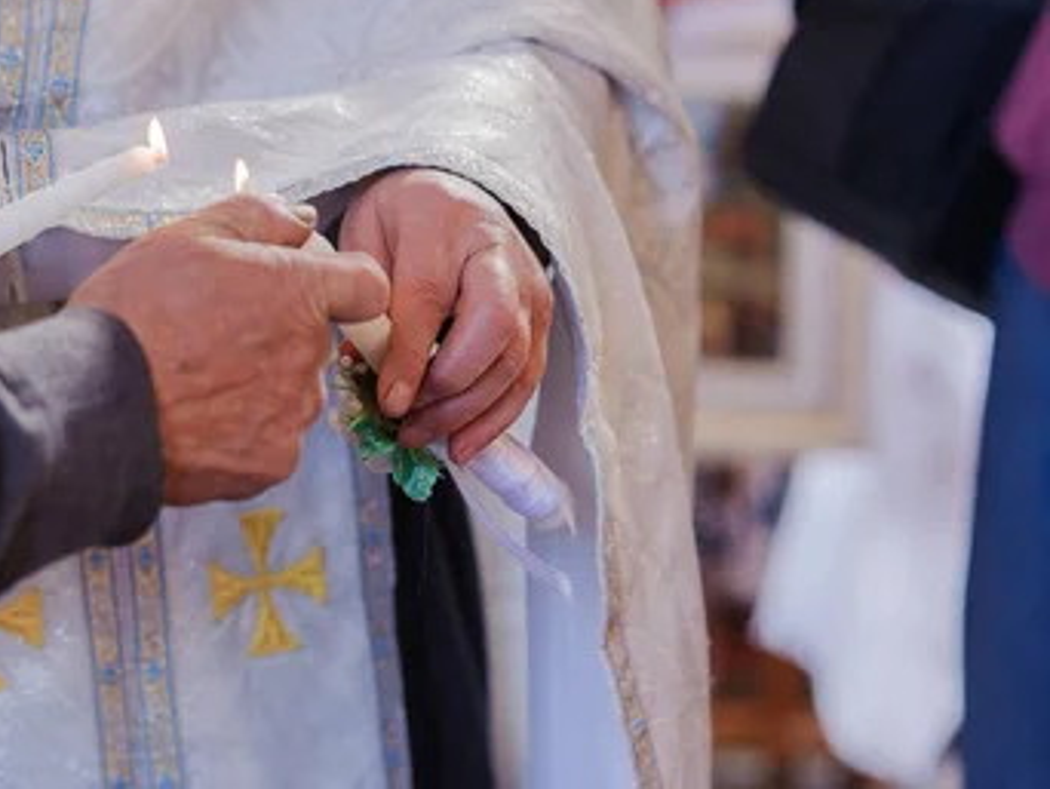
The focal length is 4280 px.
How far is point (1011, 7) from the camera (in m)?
2.29
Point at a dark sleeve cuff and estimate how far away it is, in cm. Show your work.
Pixel: (90, 422)
Edges: (56, 317), (130, 541)
Size in pixels = sqrt((130 - 56)^2 + (541 - 317)^2) = 236 px
Physical size: about 8.2 cm
Distance from the camera = focal length * physical size / size in pixels = 4280 * 8.2 / 236 = 148.7 cm
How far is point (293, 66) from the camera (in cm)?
185.7
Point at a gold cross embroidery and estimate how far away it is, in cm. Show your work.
Pixel: (268, 584)
Edges: (265, 655), (271, 511)
Size in pixels = sqrt((271 - 265)^2 + (655 - 511)^2) = 144 px
Physical size: about 6.1 cm
Distance from the camera = focal length * physical size / size in pixels = 4280 * 6.1 / 144 = 181.3 cm
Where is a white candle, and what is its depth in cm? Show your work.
Pixel: (492, 458)
Edges: (234, 170), (566, 526)
Size in pixels = sqrt((566 - 234)^2 + (526 - 170)^2) = 487 px
Physical size: about 18.9 cm
Distance from the camera = focal length * physical size / size in pixels = 4280 * 18.9 / 487 = 166.1 cm
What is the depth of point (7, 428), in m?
1.45
